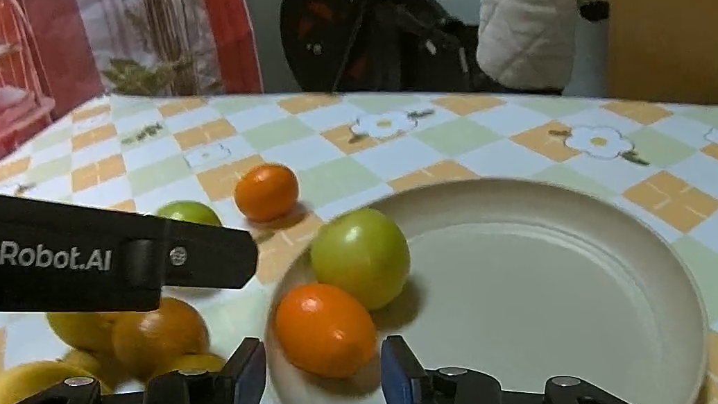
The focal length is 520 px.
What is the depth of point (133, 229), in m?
0.093
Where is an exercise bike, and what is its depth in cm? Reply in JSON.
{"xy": [360, 25], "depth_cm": 122.0}
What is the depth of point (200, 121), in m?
0.517
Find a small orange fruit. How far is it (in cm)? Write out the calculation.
Pixel: (325, 332)
Endpoints: (311, 373), (339, 289)
Apparent span = sqrt((339 - 311)**2 + (373 - 289)**2) = 89 px
Real span ~ 3.7 cm
Depth = focal length * real span / apparent span = 520 * 3.7 / 89 = 21.6 cm
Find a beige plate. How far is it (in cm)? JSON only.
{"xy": [533, 282], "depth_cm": 24.4}
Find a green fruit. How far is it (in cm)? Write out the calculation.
Pixel: (360, 254)
Endpoints: (320, 230), (406, 278)
Apparent span = sqrt((406 - 320)**2 + (278 - 230)**2) = 98 px
Real span ~ 4.6 cm
Depth = focal length * real span / apparent span = 520 * 4.6 / 98 = 24.4 cm
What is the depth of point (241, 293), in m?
0.286
